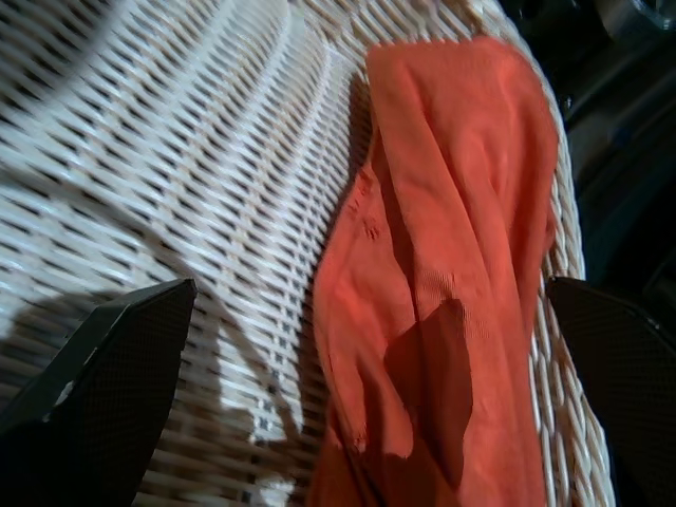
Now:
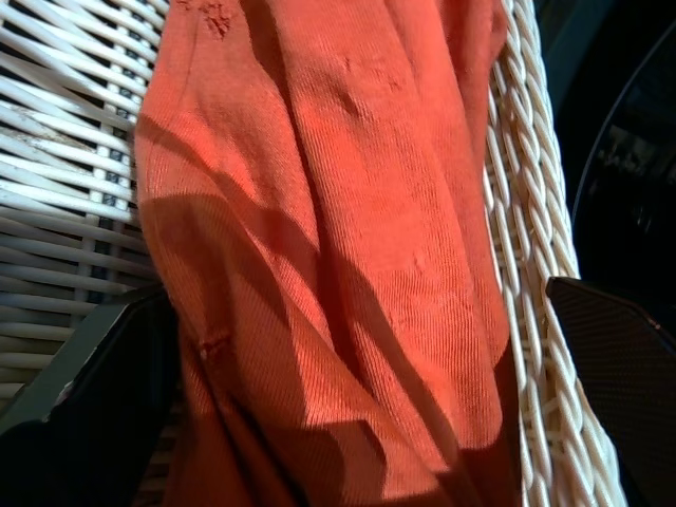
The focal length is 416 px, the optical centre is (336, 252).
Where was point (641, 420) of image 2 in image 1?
on the gripper
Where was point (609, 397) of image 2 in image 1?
on the gripper
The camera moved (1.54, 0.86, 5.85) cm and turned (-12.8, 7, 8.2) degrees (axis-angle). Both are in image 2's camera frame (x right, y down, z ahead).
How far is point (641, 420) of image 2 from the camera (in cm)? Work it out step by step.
Match in image 1: it moves with the camera, so can't triangulate
Depth by eye: about 7.1 cm
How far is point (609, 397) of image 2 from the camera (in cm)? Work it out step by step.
Match in image 1: it moves with the camera, so can't triangulate
Depth by eye: about 7.8 cm
